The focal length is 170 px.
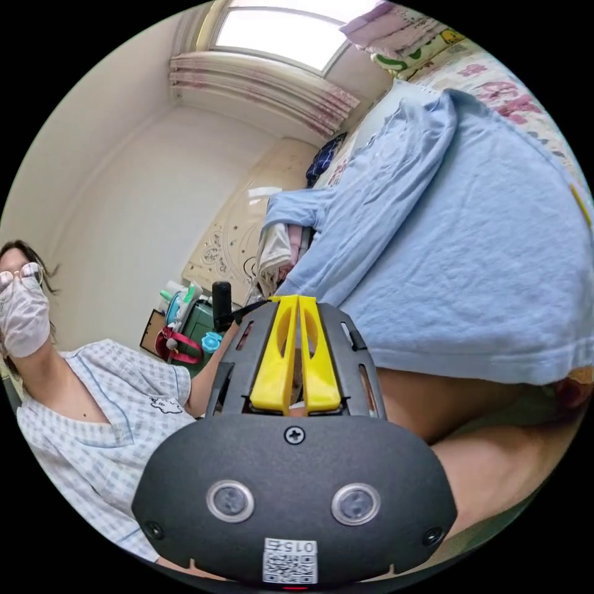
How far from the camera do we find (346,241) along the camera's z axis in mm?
344

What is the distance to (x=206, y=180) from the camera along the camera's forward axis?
143.8 centimetres

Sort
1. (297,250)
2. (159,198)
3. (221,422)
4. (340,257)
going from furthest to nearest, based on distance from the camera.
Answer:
1. (159,198)
2. (297,250)
3. (340,257)
4. (221,422)

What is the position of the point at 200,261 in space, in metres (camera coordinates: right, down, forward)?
(-0.840, -0.347, 1.368)

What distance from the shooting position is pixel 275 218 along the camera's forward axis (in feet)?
2.086

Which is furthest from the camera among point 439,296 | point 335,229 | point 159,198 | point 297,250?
point 159,198

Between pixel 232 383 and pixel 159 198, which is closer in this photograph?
pixel 232 383

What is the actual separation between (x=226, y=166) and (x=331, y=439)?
2.275 metres

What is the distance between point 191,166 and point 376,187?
2138mm

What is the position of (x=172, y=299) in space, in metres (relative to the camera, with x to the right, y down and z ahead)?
(-0.891, -0.015, 1.069)

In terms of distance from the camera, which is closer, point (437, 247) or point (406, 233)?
point (437, 247)

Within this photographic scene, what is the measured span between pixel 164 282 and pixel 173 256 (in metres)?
0.248

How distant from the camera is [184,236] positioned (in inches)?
53.45

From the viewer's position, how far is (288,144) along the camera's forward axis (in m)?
1.700

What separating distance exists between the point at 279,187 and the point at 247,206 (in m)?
0.412

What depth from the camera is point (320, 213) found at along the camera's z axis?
619mm

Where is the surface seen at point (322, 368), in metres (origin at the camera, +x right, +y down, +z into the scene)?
(0.011, 0.029, 0.071)

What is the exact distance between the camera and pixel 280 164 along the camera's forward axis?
1.636 m

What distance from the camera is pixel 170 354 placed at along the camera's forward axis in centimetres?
92.4

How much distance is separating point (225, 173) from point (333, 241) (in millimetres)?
1859

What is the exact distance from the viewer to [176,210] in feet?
4.383

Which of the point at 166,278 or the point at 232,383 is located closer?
the point at 232,383

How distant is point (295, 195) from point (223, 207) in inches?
44.15
